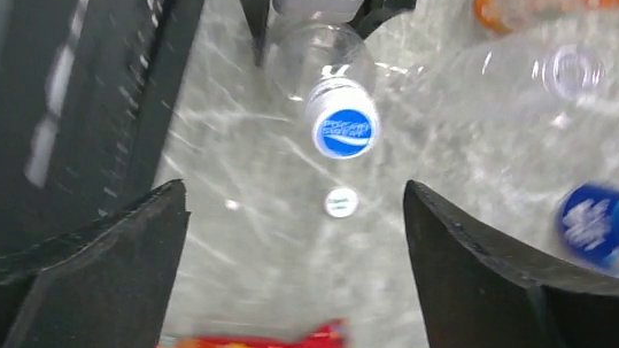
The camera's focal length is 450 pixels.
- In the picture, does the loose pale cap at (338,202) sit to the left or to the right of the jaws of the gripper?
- Right
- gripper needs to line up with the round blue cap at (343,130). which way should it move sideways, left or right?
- Right
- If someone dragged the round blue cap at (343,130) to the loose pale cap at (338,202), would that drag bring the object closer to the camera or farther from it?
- Farther
